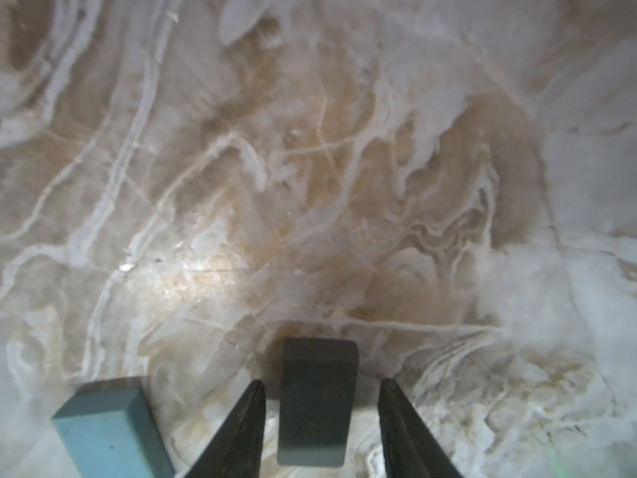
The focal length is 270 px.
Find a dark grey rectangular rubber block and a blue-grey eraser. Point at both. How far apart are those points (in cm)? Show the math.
Dark grey rectangular rubber block: pixel (319, 361), depth: about 8.7 cm
Blue-grey eraser: pixel (104, 421), depth: about 8.9 cm
Offset in the image plane: about 7.3 cm
Depth offset = 8.9 - 8.7 = 0.2 cm
Distance = sqrt(offset in the image plane^2 + depth offset^2) = sqrt(7.3^2 + 0.2^2) = 7.3 cm
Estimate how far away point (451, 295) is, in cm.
9.1
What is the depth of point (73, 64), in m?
0.067
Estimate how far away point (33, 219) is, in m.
0.078
